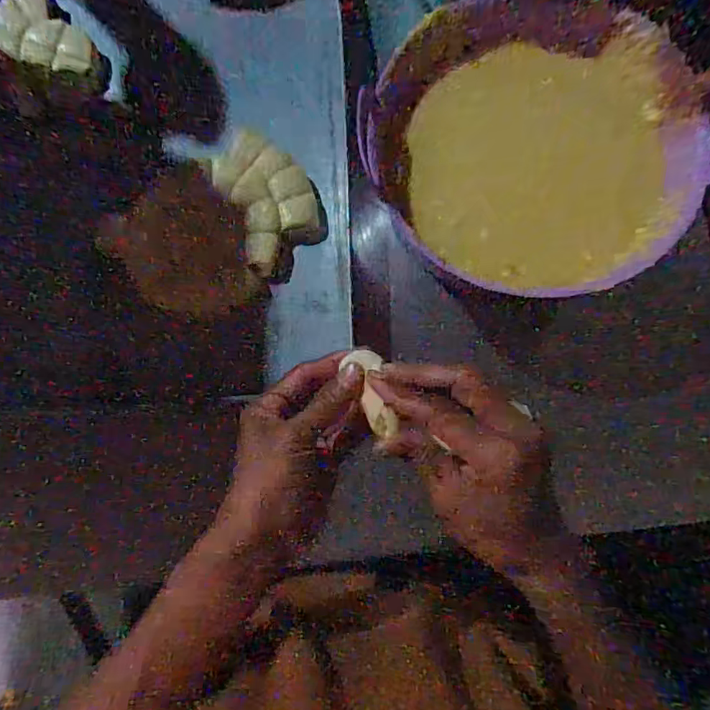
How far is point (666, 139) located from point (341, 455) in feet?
1.423

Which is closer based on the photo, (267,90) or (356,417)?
(356,417)

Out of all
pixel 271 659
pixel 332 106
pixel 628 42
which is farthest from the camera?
pixel 332 106

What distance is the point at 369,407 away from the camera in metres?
0.343

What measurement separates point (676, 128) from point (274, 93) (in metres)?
0.393

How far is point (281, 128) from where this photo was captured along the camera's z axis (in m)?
0.590

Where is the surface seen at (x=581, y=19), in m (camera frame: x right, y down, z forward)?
(0.203, -0.304, 0.540)

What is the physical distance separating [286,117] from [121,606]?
51.2cm

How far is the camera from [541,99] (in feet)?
1.864

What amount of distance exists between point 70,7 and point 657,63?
59.8 cm

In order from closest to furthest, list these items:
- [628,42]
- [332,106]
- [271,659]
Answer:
[271,659] → [628,42] → [332,106]

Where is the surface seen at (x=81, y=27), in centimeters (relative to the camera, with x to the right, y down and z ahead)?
(-30.3, -36.1, 58.7)

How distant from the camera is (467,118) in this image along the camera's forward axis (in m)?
0.583

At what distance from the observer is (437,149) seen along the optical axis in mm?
593

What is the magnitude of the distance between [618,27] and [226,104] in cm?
38.3

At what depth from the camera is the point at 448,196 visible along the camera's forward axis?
0.602 metres

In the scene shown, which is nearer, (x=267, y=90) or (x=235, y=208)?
(x=235, y=208)

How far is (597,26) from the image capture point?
538mm

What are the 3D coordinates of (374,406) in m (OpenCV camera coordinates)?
(0.012, 0.034, 0.343)

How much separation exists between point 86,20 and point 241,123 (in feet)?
0.693

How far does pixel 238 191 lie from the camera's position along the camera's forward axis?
0.557 metres

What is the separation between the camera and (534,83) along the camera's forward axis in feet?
1.857
